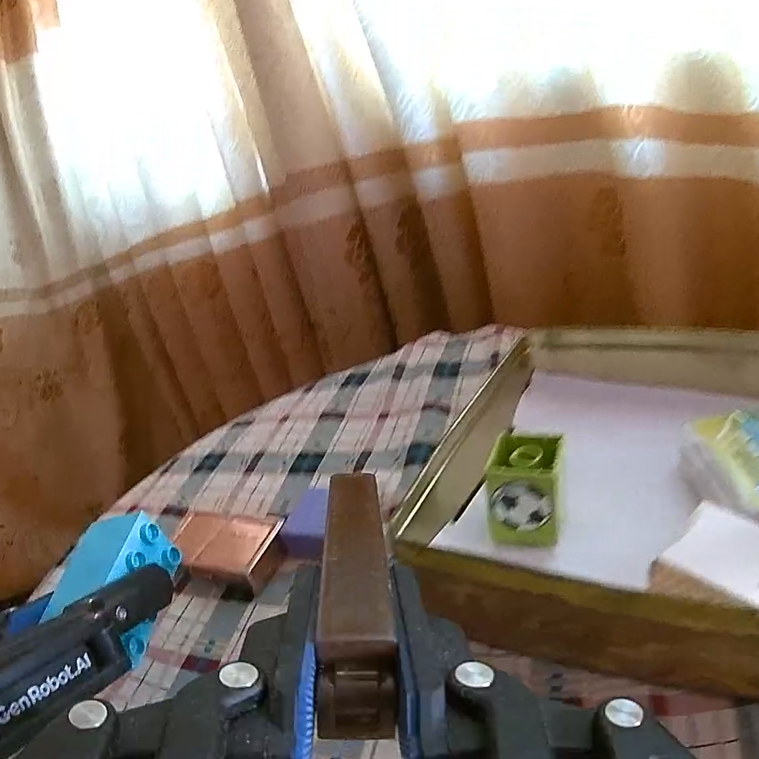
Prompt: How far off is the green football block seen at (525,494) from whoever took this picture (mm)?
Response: 203 millimetres

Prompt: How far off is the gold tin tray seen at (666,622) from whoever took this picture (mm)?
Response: 130 millimetres

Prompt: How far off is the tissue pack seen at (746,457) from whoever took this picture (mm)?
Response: 173 millimetres

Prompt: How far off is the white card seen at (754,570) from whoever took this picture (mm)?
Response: 129 millimetres

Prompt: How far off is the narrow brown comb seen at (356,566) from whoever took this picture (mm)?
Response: 110 millimetres

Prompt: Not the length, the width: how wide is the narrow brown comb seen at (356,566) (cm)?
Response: 1.6 centimetres

